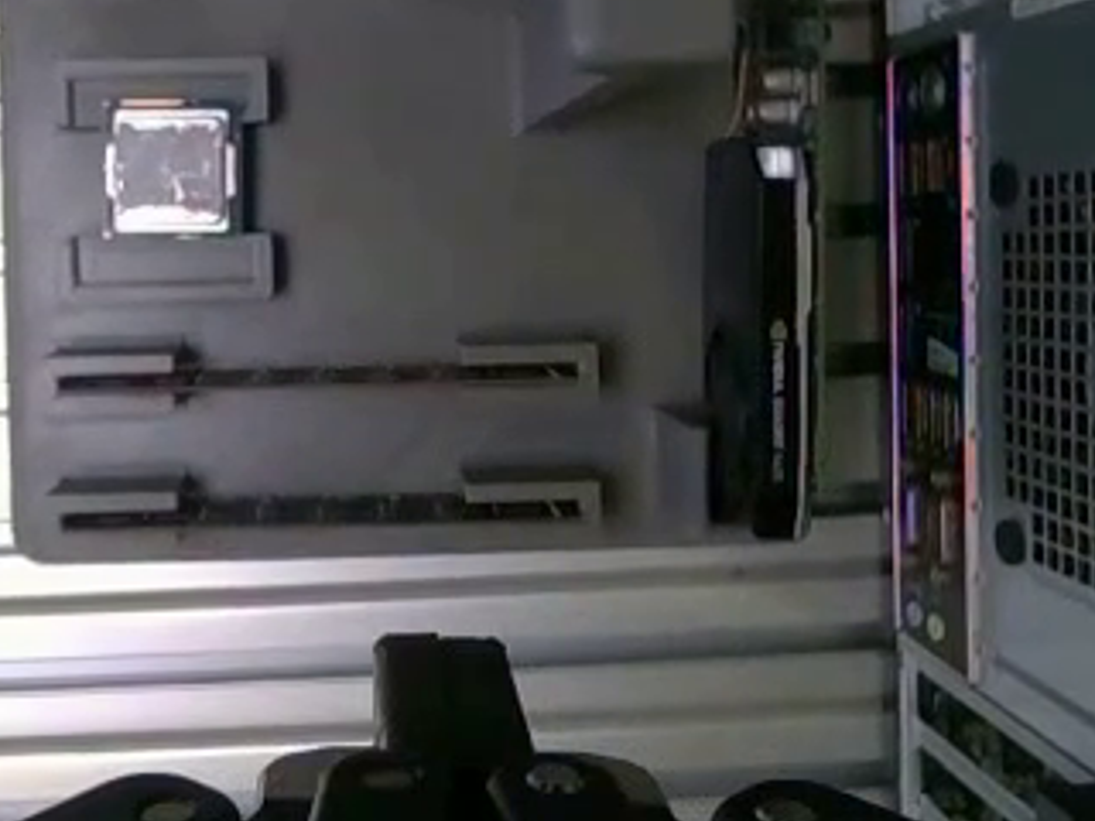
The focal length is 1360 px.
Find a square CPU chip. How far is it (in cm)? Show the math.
Pixel: (176, 152)
Edge pixels: (172, 104), (172, 234)
Apparent size = 234 - 104 = 130 px
True size ~ 3.4 cm
Depth = focal length * true size / apparent size = 1360 * 3.4 / 130 = 35.6 cm
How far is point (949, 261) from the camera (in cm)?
33.5
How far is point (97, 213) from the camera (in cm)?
36.4
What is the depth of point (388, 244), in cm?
37.0
